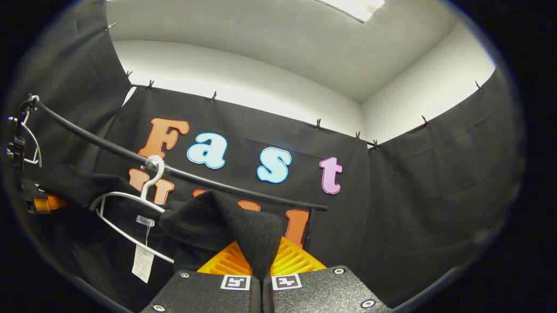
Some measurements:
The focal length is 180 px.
The depth of the point at (250, 170) is 0.971 m.
From where the picture was taken, the point at (283, 52) is about 1.926 m away.
In terms of distance to the camera, between the point at (130, 61) and the point at (292, 84) the larger belongs to the point at (292, 84).
Going straight from the point at (241, 173) to the point at (283, 52) covers 1.983 m.
In this image, the depth of the point at (241, 173) is roughly 0.952 m.
